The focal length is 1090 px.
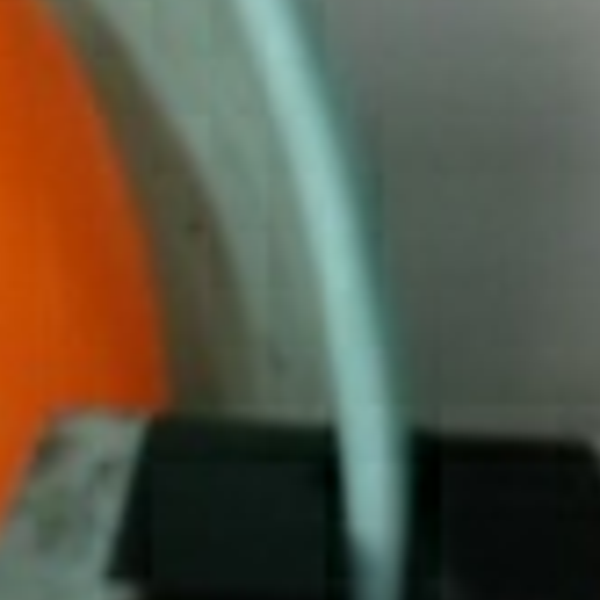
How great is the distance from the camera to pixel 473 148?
0.156 m

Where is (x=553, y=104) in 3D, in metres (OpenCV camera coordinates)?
(0.036, -0.028, 0.156)

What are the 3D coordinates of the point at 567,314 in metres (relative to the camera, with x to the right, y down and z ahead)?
(0.038, 0.002, 0.155)

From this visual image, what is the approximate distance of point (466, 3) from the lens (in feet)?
0.519

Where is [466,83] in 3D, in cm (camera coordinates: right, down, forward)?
(2.4, -3.1, 15.7)

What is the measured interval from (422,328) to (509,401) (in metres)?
0.016

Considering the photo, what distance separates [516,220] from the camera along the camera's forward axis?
15.6cm

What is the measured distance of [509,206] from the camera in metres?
0.156

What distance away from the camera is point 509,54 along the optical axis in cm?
15.7

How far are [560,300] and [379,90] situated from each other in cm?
3.9

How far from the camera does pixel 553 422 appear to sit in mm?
153

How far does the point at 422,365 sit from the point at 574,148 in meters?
0.038

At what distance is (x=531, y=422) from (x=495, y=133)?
0.041 m

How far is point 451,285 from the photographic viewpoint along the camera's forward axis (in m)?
0.155

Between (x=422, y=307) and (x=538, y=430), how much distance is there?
24 millimetres

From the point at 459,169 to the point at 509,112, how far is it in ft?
0.036

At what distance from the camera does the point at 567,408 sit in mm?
155

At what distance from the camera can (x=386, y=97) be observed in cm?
15.7
